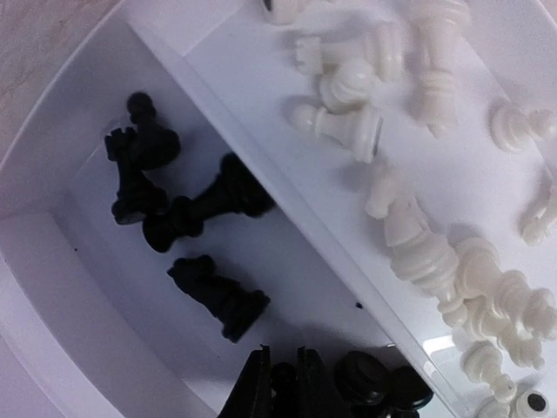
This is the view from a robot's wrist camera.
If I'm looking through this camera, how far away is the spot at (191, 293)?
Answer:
about 8.8 cm
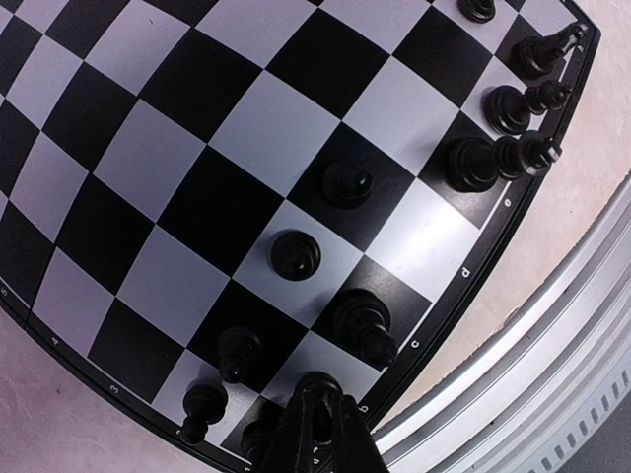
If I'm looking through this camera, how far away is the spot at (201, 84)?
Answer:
about 10.5 cm
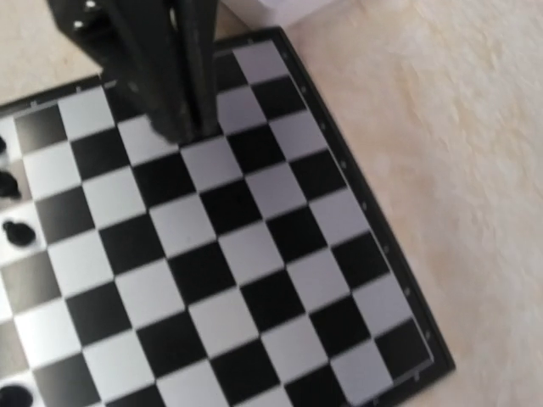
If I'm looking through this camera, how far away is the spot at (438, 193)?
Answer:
about 31.8 cm
